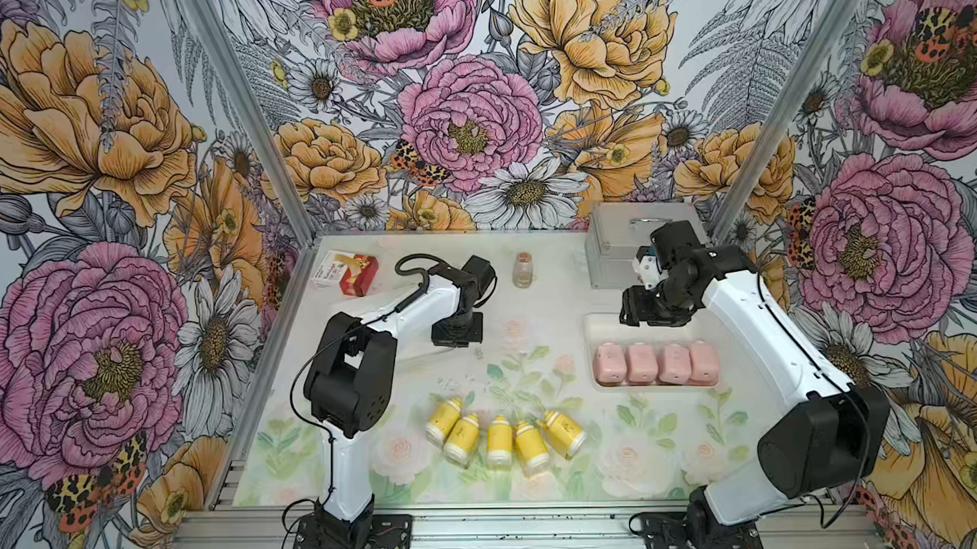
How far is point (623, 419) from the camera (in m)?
0.897
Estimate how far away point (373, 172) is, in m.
1.116
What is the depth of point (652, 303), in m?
0.721
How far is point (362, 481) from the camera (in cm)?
64.0
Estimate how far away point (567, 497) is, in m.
0.803
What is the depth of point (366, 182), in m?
1.144
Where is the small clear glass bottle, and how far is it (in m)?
(523, 264), 1.056 m
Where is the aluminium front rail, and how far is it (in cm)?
(237, 537), 93.7 cm
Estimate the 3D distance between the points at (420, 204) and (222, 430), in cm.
70.2
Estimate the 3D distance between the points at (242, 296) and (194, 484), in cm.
37.9
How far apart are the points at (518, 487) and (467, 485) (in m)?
0.096
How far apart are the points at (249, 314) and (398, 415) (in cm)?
42.9
